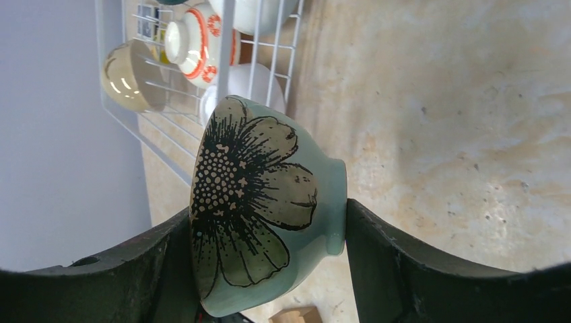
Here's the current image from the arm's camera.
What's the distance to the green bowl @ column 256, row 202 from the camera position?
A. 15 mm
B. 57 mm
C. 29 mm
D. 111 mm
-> D
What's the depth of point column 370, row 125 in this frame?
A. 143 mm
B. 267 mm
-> B
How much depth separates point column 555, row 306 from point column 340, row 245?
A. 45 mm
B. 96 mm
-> B
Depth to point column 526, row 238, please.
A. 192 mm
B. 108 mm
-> A
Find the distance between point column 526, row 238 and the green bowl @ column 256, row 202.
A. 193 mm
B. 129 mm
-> A
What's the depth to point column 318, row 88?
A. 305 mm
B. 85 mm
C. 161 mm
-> A
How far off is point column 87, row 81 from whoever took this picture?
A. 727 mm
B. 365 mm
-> A
